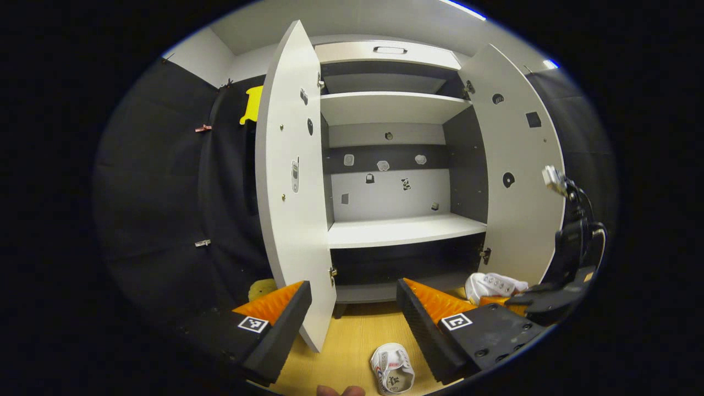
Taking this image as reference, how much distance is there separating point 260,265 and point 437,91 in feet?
4.474

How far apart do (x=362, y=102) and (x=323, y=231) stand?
0.441m

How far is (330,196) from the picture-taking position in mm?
641

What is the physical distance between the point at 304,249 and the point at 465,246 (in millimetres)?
575

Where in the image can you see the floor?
(352, 341)

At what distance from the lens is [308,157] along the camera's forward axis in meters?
0.312

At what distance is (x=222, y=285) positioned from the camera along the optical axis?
712 mm

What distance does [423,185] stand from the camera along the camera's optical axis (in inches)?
26.60

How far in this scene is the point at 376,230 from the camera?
0.527 meters

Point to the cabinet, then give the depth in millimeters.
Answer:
(390, 186), 681 millimeters

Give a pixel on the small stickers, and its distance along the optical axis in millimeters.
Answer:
(384, 164), 670 millimeters

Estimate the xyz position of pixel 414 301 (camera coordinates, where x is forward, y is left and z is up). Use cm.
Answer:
(9.8, -4.5, -8.1)

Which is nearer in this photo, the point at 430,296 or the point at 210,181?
the point at 430,296

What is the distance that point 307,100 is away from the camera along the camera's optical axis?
0.302 meters

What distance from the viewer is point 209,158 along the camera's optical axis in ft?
2.415

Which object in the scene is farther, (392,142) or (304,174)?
(392,142)

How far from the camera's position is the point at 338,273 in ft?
1.960

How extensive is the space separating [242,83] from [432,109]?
3.975 ft

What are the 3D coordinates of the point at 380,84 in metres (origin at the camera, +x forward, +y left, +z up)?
(0.570, -0.122, 0.540)
